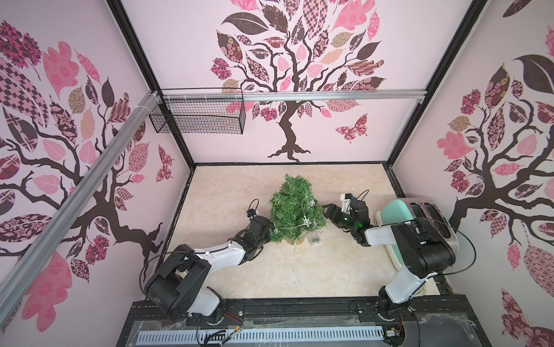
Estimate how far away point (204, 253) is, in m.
0.51
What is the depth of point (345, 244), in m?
0.93
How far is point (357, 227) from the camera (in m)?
0.77
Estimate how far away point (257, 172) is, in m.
1.22
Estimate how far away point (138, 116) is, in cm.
77.5
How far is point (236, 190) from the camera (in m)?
1.11
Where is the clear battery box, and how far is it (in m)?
(314, 238), 0.930 m
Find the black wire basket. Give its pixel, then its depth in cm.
(227, 116), 81.7 cm
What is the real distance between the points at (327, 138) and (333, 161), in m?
0.17
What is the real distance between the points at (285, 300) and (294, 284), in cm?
6.3
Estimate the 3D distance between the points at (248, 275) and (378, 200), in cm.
73.6
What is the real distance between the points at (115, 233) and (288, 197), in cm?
59.1
